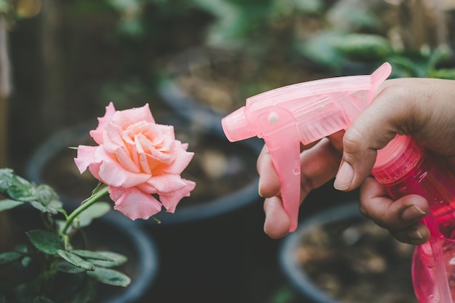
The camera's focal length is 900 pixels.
* **depth of the blurred plant pot seen at <206, 168>:** 113.8 cm
* **the pink rose seen at <137, 162> z-depth:** 54.0 cm
* **the spray nozzle seen at <302, 122> depth (from camera):** 56.5 cm
